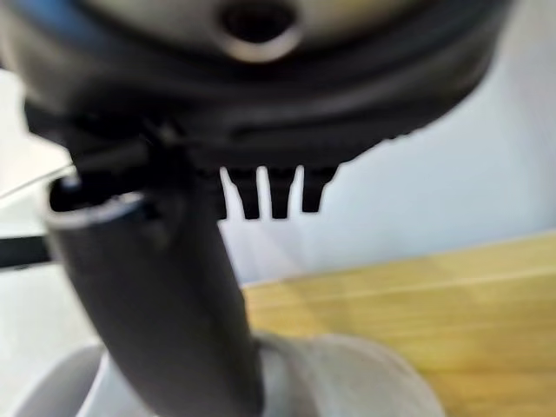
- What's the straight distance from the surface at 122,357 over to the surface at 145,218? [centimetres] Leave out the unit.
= 3.7
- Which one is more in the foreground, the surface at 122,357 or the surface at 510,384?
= surface at 122,357
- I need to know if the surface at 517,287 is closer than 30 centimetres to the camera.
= yep
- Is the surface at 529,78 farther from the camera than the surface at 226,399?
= yep
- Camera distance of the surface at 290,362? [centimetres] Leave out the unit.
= 10.9
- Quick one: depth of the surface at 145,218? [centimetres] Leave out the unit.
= 5.4
